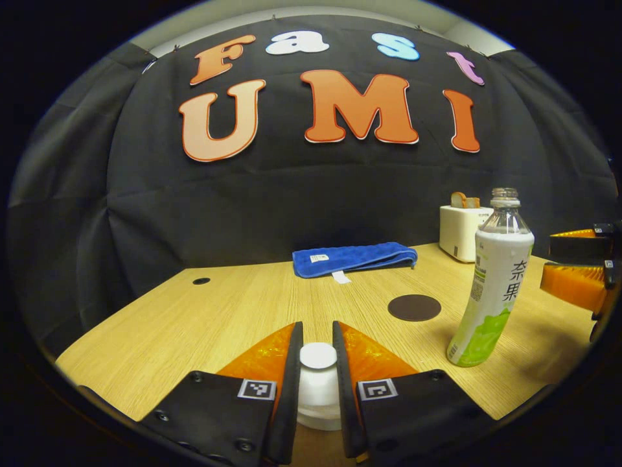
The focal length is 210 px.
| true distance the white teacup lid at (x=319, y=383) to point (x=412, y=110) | 0.755 metres |
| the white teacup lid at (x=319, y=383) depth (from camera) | 0.081 metres |
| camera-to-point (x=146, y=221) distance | 0.565 metres |
